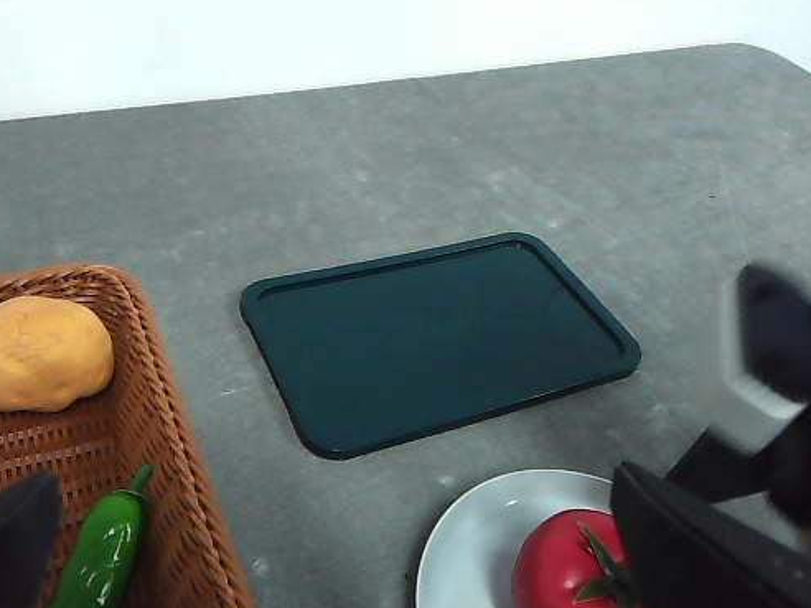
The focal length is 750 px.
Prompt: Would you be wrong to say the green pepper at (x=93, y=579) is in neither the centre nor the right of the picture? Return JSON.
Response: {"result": "no"}

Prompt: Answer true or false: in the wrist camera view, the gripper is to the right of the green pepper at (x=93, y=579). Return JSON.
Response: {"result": "true"}

